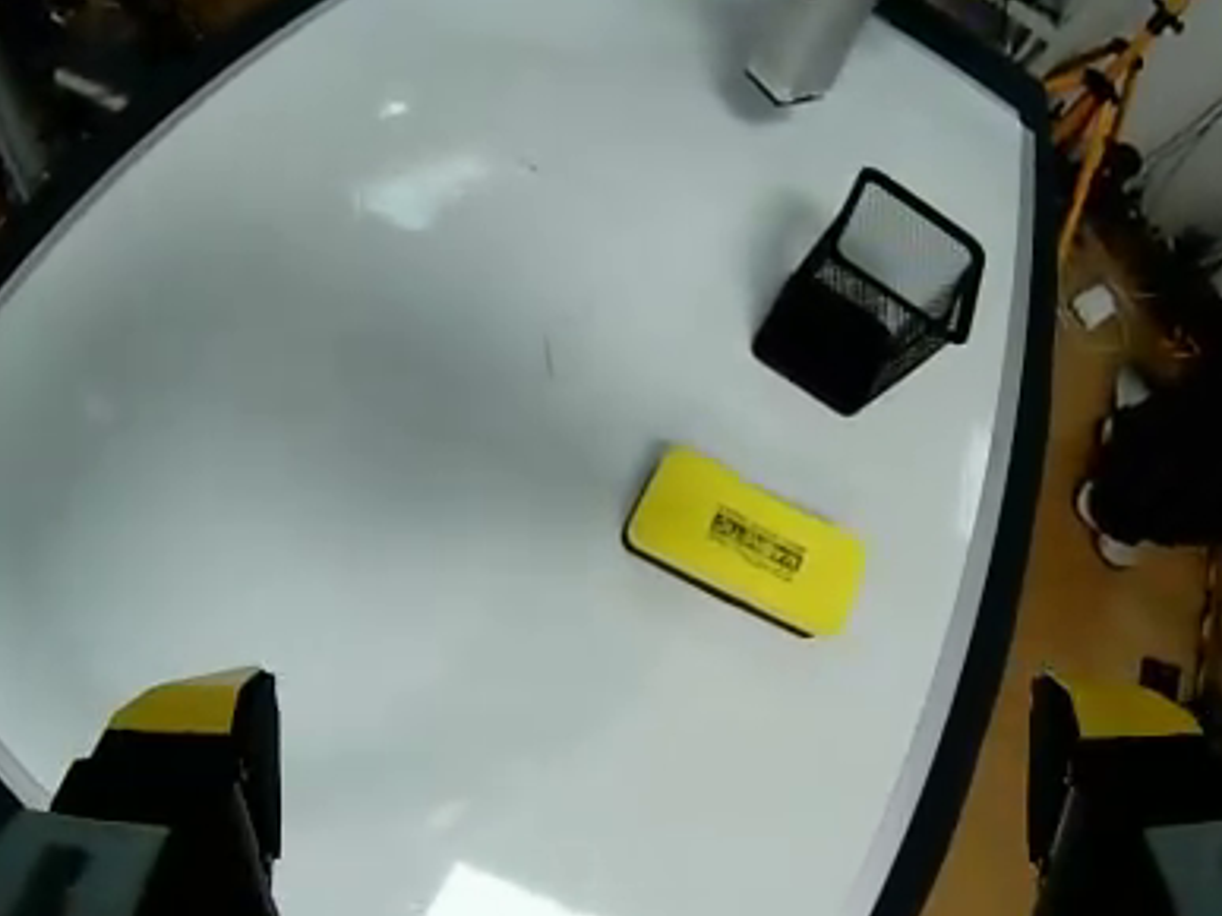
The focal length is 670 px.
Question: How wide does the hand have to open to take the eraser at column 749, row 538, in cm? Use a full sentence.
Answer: To grasp the eraser at column 749, row 538, the gripper must open about 5.4 cm.

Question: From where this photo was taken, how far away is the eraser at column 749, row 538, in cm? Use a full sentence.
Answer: The distance from the camera to the eraser at column 749, row 538 is 29.3 cm.

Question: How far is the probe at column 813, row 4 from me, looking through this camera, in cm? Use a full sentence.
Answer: The probe at column 813, row 4 appears at a camera distance of 32.2 cm.

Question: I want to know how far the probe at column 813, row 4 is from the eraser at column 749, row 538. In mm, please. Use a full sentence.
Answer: The probe at column 813, row 4 and the eraser at column 749, row 538 are 290 mm apart.

